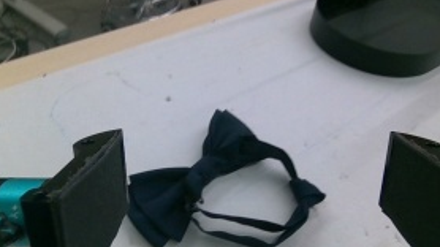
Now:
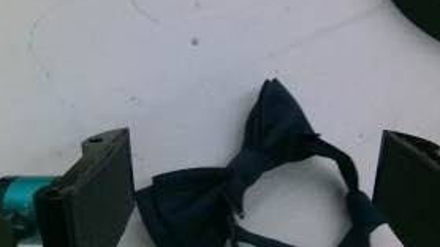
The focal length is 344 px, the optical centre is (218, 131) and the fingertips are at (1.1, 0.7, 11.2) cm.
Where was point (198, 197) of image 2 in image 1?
[165, 189]
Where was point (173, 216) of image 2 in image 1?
[146, 204]
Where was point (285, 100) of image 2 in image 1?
[232, 120]
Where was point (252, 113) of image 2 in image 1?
[208, 133]
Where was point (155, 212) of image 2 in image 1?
[133, 202]
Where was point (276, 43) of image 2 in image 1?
[231, 92]
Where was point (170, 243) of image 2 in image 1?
[146, 224]
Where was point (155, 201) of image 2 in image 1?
[132, 194]
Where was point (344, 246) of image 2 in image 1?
[292, 219]
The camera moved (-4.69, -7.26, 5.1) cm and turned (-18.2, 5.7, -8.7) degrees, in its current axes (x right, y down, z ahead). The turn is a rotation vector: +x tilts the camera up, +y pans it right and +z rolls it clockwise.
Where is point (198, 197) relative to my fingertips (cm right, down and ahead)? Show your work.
Match in image 1: (165, 189)
Lens distortion: small
Corrected for the turn = (165, 189) rotated by (18.2, -5.7, 8.7) degrees = (129, 68)
Disparity in y = 68 − 197 = -129 px
Pixels from centre = 68 − 131 = -63 px
Depth = (focal length × move down − pixels from centre × move ahead) ÷ disparity = (344 × (-7.26) − (-63) × 5.1) ÷ (-129) = (-2497.44 − (-321.3)) ÷ (-129) = -2176.14 ÷ (-129) = 16.9 cm
Right of the camera = (x − centre x) × depth ÷ focal length = (198 − 218) × 16.9 ÷ 344 = -1.0 cm
Down from the camera = (y − centre y) × depth ÷ focal length = (197 − 131) × 16.9 ÷ 344 = 3.2 cm
From the fingertips = (right, down, depth) − fingertips = (-1.0, 3.2, 16.9) − (1.1, 0.7, 11.2) = (-2.1, 2.5, 5.7) cm
Between the fingers? no
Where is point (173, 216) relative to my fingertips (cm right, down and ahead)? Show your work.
Match in image 1: (146, 204)
Lens distortion: small
Corrected for the turn = (146, 204) rotated by (18.2, -5.7, 8.7) degrees = (108, 80)
Disparity in y = 80 − 216 = -136 px
Pixels from centre = 80 − 131 = -51 px
Depth = (focal length × move down − pixels from centre × move ahead) ÷ disparity = (344 × (-7.26) − (-51) × 5.1) ÷ (-136) = (-2497.44 − (-260.1)) ÷ (-136) = -2237.34 ÷ (-136) = 16.5 cm
Right of the camera = (x − centre x) × depth ÷ focal length = (173 − 218) × 16.5 ÷ 344 = -2.2 cm
Down from the camera = (y − centre y) × depth ÷ focal length = (216 − 131) × 16.5 ÷ 344 = 4.1 cm
From the fingertips = (right, down, depth) − fingertips = (-2.2, 4.1, 16.5) − (1.1, 0.7, 11.2) = (-3.3, 3.4, 5.3) cm
Between the fingers? no
